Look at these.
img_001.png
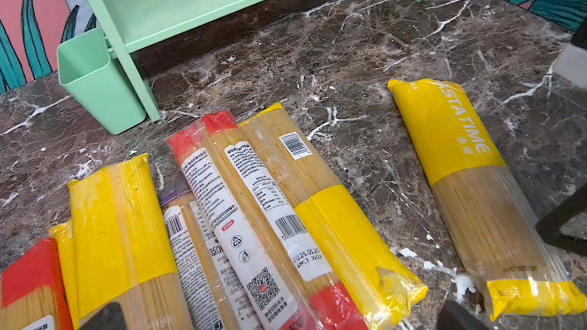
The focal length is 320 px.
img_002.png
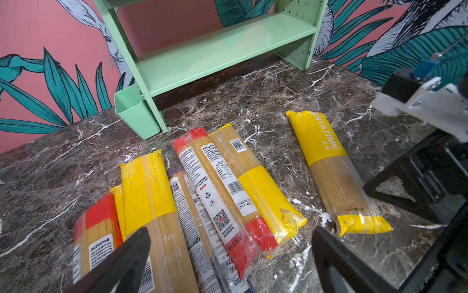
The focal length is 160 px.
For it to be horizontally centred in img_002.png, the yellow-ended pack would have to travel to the left.
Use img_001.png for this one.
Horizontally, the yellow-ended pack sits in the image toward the right.
